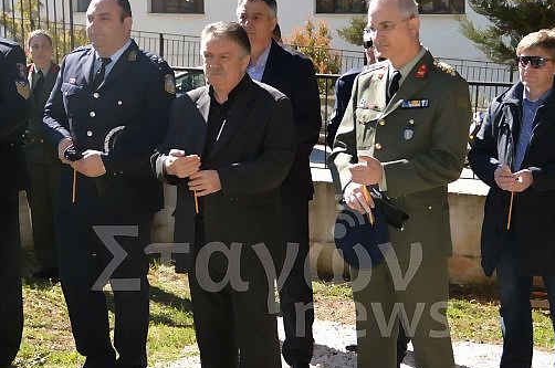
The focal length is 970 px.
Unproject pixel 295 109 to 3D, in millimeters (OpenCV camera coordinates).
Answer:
(97, -396, 5157)

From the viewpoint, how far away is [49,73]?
7728mm

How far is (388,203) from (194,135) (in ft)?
3.17

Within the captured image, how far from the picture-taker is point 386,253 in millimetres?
4171

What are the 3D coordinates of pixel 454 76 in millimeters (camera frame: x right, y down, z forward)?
(759, -459, 4134)

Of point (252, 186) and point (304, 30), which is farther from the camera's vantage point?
point (304, 30)

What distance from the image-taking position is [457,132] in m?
4.07

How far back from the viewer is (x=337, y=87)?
5401 mm

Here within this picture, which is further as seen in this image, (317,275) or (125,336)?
(317,275)

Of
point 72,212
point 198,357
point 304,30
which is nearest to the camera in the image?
point 72,212

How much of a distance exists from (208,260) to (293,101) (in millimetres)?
1201

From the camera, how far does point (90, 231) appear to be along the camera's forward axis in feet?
16.0

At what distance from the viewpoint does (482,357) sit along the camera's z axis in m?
6.02

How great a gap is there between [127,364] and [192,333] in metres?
1.44

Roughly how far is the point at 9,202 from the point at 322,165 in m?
4.18

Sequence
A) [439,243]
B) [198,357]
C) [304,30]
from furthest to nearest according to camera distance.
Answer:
[304,30] > [198,357] > [439,243]

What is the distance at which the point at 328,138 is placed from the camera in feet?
18.9

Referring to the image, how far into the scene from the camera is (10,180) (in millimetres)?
5317

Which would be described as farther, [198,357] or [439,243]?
[198,357]

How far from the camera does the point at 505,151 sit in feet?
16.2

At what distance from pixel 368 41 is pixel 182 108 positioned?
1.45m

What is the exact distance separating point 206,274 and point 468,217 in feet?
12.2

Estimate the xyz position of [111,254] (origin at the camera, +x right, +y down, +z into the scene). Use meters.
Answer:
(-0.84, 0.36, 4.86)
